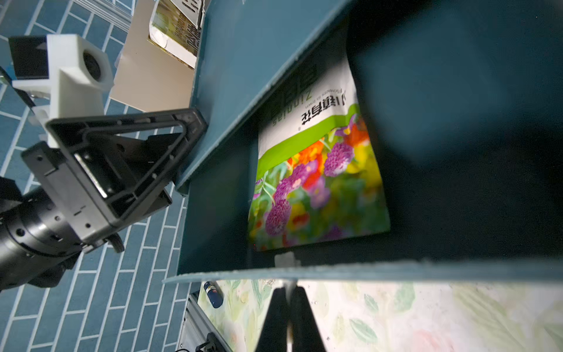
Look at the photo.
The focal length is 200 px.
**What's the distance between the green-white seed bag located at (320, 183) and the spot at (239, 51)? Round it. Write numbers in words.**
four inches

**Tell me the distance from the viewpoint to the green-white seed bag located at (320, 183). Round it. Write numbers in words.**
four inches

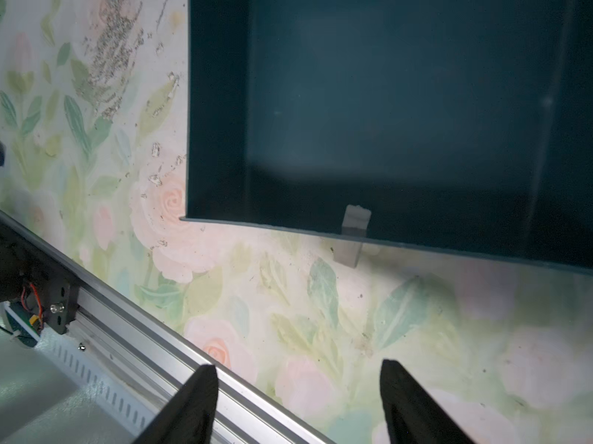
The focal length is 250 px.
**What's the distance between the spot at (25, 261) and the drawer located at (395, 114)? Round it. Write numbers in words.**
sixteen inches

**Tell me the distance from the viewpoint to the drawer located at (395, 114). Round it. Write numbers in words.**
six inches

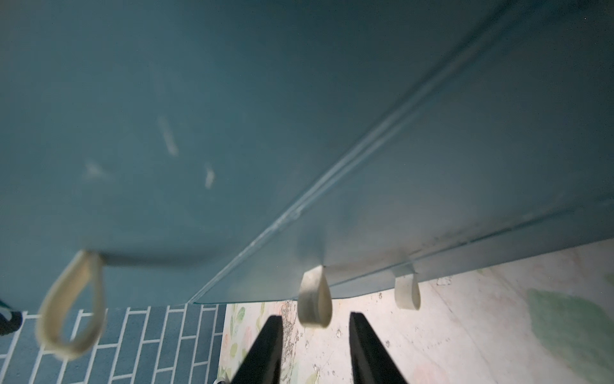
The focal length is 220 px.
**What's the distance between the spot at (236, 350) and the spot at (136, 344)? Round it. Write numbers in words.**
eleven inches

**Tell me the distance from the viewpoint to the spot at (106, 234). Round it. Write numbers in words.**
two inches

